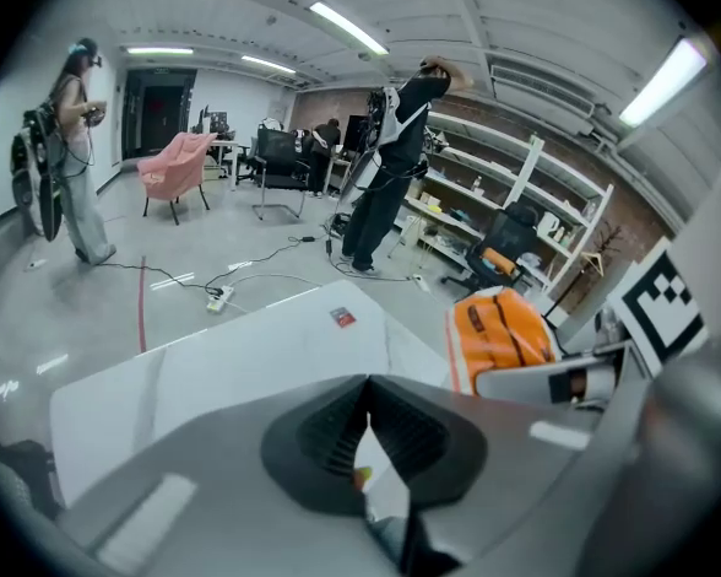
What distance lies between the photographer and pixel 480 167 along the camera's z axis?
198.6 cm

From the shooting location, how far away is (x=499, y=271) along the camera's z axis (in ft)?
5.154

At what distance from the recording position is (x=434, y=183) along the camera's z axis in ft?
8.643

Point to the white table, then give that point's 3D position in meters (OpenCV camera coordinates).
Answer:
(213,364), at (-0.324, 0.168, 0.332)

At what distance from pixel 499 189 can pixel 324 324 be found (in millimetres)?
3027

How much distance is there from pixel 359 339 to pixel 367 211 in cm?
115.9

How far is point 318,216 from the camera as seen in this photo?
236.9 cm

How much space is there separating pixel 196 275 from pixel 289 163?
1.653 metres

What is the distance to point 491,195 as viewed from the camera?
2168 millimetres

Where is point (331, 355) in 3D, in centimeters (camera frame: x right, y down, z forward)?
(-7.4, 17.1, 45.5)

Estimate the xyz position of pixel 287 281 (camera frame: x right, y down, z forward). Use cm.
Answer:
(-50.5, -4.5, 123.2)

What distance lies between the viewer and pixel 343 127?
11.024 ft

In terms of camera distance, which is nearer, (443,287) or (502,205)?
(443,287)

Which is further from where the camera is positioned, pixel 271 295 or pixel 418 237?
pixel 418 237

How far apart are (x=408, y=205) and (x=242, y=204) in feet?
8.534

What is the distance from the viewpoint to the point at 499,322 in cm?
13.9

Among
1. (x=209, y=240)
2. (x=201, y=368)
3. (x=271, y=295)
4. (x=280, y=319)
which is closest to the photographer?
(x=201, y=368)

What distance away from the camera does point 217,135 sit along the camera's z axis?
5.601ft
